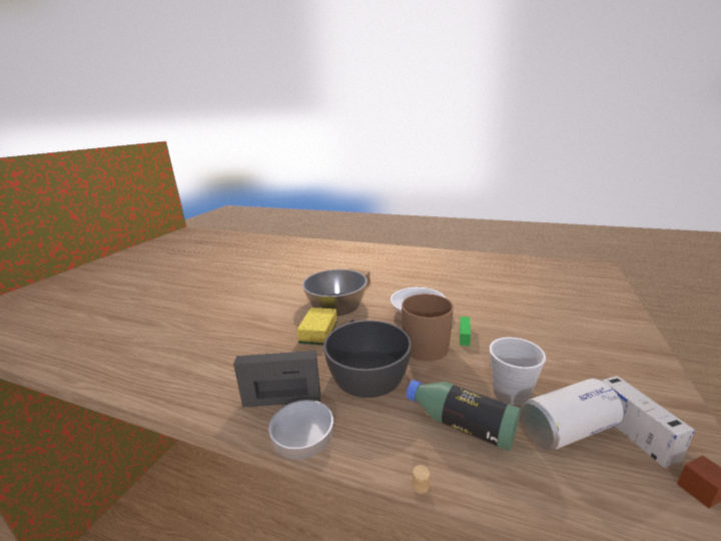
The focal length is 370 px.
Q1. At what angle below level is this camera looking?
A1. 23°.

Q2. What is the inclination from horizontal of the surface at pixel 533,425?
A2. 90°.

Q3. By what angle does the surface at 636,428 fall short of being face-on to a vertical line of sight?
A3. 90°.

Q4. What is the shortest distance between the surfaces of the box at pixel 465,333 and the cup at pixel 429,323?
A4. 2 centimeters.

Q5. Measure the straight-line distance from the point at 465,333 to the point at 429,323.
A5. 11 centimeters.

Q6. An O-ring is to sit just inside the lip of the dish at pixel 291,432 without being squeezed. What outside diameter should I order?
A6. 9 centimeters.

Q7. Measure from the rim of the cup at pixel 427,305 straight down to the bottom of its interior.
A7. 9 centimeters.

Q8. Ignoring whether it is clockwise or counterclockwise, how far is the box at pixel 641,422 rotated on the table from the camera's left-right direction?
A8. 74°.

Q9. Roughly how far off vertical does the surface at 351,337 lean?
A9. 11°.

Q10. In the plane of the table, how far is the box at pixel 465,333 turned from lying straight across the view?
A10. 76°.

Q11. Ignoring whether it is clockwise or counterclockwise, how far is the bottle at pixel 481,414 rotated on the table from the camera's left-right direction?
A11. 34°.

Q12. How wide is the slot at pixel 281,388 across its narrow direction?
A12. 4 centimeters.

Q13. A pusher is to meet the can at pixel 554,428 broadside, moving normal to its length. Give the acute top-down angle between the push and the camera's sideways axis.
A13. 71°.

